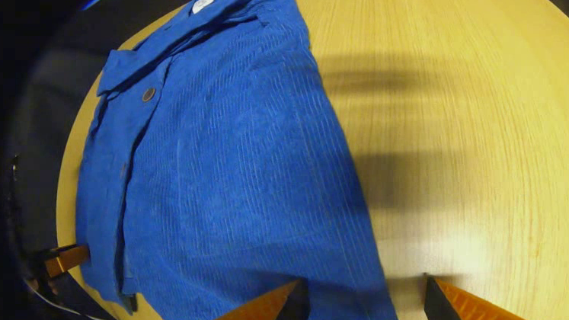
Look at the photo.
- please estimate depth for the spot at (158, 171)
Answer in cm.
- 21.0 centimetres
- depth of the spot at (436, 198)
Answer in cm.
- 11.7 centimetres
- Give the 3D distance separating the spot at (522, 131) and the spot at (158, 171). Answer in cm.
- 29.7 centimetres
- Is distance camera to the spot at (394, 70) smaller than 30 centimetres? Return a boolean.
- true
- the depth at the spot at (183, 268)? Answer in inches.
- 6.4 inches
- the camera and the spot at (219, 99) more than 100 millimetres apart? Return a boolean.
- true
